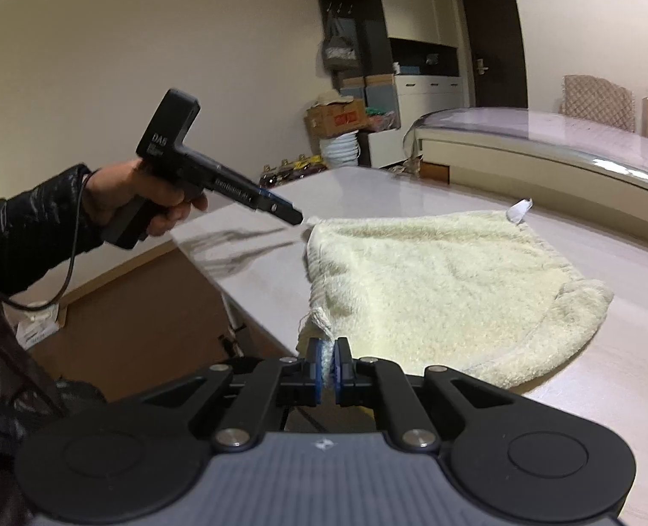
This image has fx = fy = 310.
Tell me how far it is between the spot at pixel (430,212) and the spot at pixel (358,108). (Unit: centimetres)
222.7
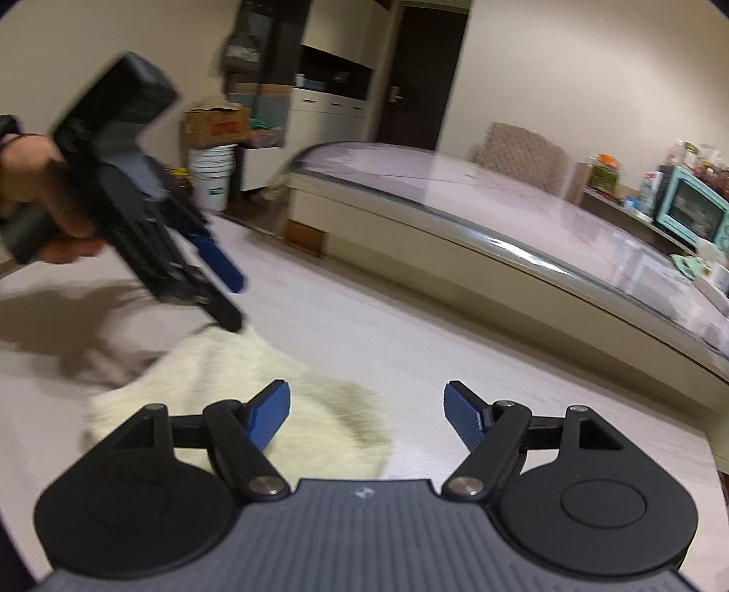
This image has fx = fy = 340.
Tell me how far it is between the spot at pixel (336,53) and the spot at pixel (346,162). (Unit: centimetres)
267.9
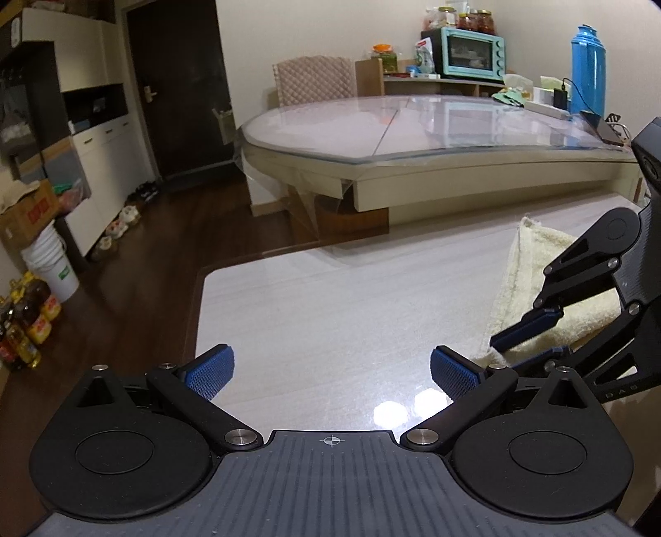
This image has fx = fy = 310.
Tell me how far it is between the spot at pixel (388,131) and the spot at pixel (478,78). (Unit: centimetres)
152.7
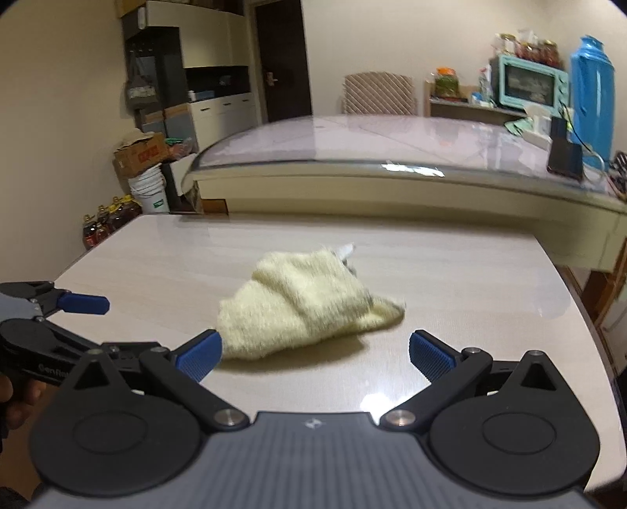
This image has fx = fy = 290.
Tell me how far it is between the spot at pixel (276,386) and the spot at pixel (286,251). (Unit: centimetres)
21.6
